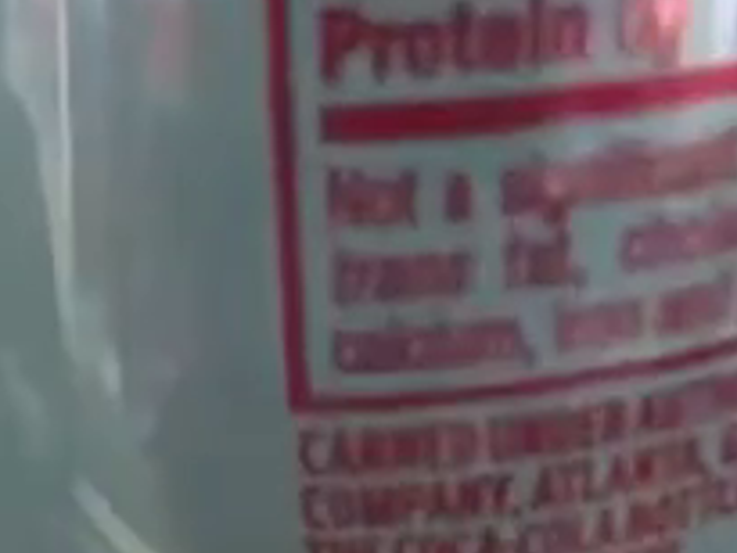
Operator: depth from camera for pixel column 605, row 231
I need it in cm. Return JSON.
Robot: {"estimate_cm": 5.4}
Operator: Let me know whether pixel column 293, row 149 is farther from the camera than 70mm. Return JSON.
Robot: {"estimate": false}
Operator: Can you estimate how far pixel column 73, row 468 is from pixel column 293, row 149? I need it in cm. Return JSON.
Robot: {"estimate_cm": 1.9}
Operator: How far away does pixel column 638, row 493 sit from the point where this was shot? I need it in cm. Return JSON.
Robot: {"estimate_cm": 5.8}
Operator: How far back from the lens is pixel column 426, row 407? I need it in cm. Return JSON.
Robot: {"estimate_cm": 5.4}
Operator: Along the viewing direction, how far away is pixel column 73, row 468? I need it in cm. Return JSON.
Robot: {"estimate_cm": 5.6}
